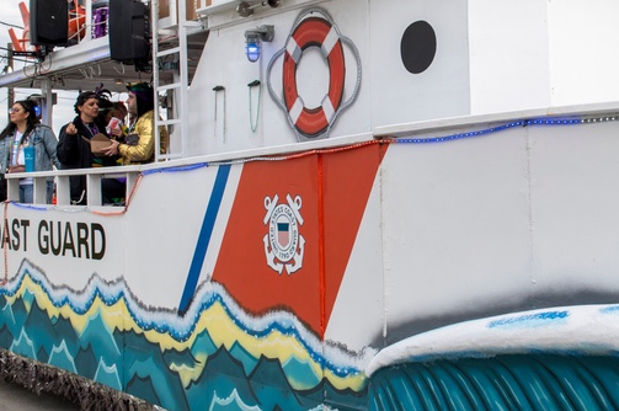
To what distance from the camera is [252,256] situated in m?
5.39

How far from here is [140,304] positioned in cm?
661

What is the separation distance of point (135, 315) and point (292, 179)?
2.09 metres

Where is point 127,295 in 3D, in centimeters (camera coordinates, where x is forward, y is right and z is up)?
(681, -116, -58)

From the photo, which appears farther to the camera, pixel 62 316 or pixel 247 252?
pixel 62 316

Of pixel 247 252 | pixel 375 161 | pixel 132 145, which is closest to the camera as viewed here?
pixel 375 161

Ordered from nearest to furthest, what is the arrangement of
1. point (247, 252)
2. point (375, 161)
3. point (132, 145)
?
point (375, 161) < point (247, 252) < point (132, 145)

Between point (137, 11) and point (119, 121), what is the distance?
126cm

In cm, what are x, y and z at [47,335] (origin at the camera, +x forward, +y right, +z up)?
(815, -198, -99)

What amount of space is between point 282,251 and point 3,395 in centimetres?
497

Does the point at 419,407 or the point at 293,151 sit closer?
the point at 419,407

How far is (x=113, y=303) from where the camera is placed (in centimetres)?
702

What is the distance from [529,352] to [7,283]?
6146 millimetres

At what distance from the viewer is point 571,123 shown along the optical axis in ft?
12.3

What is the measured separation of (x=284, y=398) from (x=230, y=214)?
1072 mm

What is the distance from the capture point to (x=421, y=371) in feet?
13.8

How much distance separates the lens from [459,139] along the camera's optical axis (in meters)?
4.14

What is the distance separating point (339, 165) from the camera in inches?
186

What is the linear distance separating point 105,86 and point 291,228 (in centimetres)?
556

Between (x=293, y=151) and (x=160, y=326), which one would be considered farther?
(x=160, y=326)

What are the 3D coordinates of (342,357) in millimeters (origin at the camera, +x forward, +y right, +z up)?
(4656, 152, -683)

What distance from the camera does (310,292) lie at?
4.89 metres

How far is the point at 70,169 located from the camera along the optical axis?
314 inches
